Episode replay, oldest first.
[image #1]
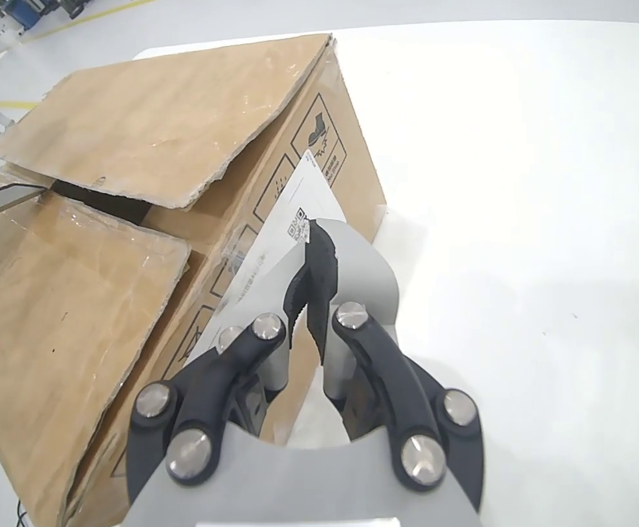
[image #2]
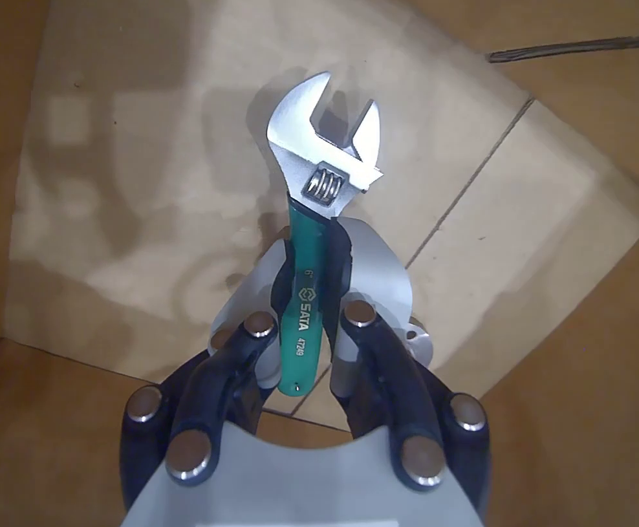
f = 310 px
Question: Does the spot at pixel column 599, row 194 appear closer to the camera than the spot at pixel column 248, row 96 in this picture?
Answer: no

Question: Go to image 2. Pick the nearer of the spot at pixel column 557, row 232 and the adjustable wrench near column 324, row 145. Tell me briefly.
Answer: I'd say the adjustable wrench near column 324, row 145.

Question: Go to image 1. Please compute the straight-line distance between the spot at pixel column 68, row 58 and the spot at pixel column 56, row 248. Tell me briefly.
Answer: About 163.9 inches apart.

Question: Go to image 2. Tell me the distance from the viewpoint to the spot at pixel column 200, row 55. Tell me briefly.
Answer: 4.2 inches or so.

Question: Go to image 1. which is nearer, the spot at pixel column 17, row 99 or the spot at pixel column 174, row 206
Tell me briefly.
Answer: The spot at pixel column 174, row 206 is nearer.

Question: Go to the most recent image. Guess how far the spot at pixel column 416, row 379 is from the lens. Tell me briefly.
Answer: The depth is 2.9 inches.

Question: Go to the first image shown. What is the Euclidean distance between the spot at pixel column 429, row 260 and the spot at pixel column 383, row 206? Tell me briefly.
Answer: My estimate is 2.4 inches.

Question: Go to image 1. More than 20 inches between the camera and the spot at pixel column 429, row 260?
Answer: no

